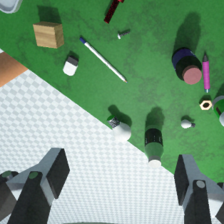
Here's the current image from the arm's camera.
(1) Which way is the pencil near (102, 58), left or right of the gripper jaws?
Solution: left
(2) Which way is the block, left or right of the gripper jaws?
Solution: left
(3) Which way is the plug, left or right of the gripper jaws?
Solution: left
